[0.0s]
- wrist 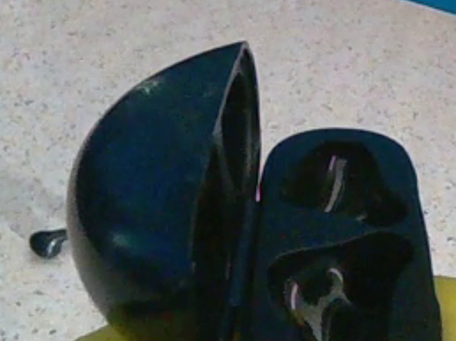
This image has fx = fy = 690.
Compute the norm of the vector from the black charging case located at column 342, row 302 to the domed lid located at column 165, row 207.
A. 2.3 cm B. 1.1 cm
A. 2.3 cm
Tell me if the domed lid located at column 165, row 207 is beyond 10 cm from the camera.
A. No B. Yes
A. No
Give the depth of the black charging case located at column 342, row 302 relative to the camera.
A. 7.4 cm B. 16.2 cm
A. 7.4 cm
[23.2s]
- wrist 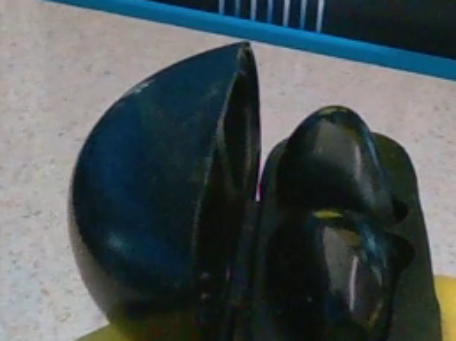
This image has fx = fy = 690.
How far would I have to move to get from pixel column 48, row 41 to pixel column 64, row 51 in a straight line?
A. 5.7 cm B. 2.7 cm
B. 2.7 cm
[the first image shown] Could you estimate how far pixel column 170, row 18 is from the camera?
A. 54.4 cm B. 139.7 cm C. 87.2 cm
A. 54.4 cm
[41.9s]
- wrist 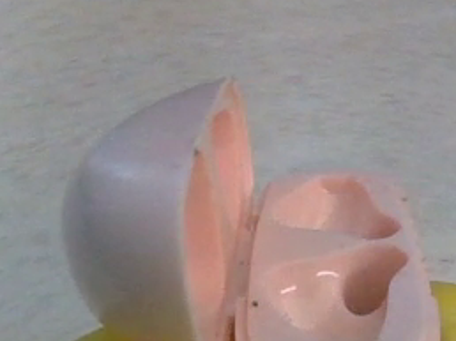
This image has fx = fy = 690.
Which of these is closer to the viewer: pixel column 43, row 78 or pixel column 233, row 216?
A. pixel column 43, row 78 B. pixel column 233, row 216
B. pixel column 233, row 216
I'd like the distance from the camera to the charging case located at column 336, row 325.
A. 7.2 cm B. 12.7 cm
A. 7.2 cm
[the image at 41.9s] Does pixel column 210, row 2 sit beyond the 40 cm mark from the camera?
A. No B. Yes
B. Yes
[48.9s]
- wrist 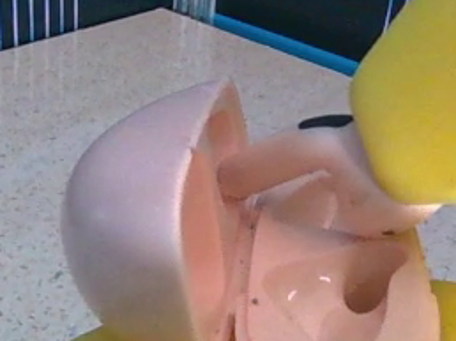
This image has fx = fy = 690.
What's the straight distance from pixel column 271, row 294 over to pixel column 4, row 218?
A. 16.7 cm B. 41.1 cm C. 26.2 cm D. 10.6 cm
B. 41.1 cm
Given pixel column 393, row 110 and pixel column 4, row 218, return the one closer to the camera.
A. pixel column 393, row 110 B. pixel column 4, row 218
A. pixel column 393, row 110
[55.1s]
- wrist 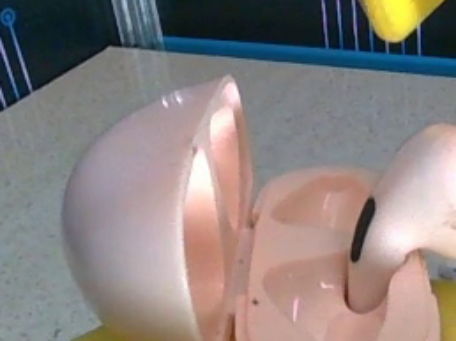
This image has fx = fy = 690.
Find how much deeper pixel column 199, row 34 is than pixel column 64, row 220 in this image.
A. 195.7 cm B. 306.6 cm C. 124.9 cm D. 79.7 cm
D. 79.7 cm
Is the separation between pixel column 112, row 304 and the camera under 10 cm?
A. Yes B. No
A. Yes
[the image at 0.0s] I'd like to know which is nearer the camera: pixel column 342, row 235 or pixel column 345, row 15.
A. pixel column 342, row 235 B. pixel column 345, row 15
A. pixel column 342, row 235
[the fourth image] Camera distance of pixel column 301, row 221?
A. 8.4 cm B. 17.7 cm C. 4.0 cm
A. 8.4 cm
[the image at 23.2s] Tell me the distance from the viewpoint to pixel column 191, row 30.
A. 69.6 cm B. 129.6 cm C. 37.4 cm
A. 69.6 cm
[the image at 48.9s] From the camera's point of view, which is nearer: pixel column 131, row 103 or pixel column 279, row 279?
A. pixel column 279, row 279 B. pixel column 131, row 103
A. pixel column 279, row 279
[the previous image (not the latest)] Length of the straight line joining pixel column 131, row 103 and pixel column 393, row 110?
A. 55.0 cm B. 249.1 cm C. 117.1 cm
A. 55.0 cm
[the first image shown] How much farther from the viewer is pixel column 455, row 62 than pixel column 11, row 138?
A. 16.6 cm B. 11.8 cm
B. 11.8 cm
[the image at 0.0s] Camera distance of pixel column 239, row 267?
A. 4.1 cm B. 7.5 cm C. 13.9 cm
B. 7.5 cm
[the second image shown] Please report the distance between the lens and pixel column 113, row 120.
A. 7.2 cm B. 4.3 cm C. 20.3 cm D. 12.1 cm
A. 7.2 cm
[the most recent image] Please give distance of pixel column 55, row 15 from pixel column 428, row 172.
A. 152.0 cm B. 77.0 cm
B. 77.0 cm
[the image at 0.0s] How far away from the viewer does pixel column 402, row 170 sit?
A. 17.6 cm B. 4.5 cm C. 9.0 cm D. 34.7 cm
C. 9.0 cm
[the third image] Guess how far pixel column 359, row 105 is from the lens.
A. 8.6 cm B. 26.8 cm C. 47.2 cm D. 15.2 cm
C. 47.2 cm
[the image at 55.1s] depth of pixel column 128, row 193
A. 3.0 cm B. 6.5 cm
B. 6.5 cm
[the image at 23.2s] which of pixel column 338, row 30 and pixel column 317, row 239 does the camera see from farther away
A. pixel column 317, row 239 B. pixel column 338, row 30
B. pixel column 338, row 30
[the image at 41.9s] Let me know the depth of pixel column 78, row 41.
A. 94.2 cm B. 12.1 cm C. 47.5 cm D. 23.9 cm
C. 47.5 cm
